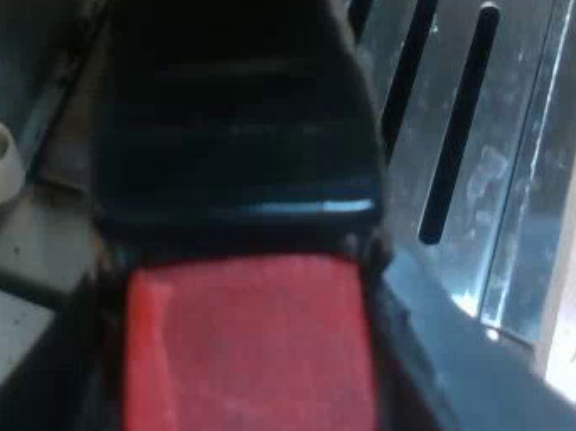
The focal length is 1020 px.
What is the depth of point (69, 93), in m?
0.26
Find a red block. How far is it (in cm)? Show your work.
Location: (246, 349)
Edges: (127, 355), (369, 355)
Apparent size = 369 − 127 = 242 px
Physical size ≈ 2.0 cm
Distance from the camera = focal length × physical size / apparent size = 1020 × 2.0 / 242 = 8.4 cm
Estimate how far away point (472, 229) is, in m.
0.24
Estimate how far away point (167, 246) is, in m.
0.09
